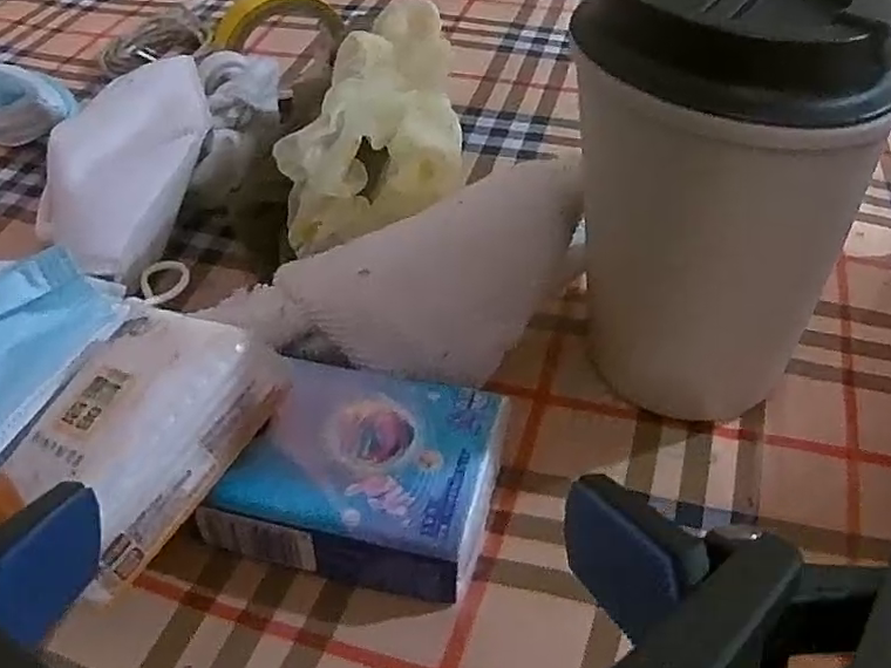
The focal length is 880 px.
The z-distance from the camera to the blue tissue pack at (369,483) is 20.4 centimetres.
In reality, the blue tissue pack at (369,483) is 6.1 centimetres wide.
